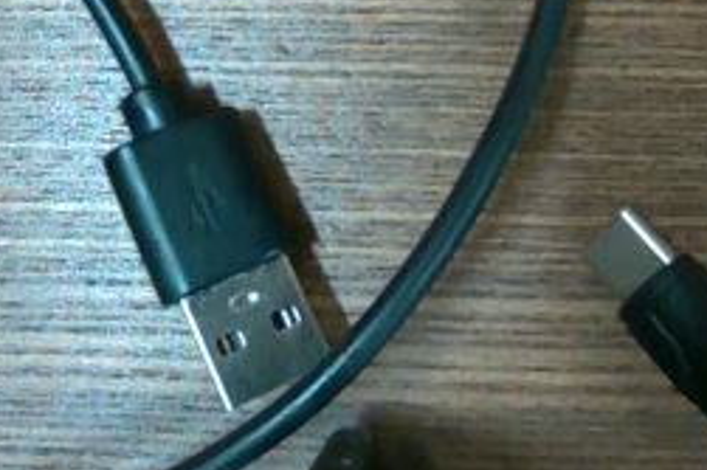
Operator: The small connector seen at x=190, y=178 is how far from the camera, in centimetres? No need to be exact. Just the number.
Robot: 9
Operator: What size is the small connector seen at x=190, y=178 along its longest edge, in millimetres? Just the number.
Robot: 34
